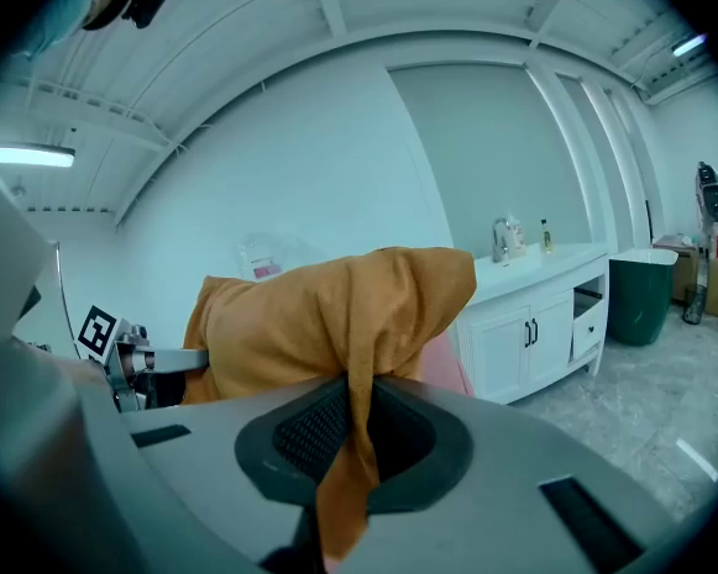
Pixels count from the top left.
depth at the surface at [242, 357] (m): 0.127
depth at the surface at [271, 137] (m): 1.104
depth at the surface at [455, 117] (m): 1.012
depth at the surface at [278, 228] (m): 1.217
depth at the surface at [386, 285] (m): 0.108
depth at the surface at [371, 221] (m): 1.126
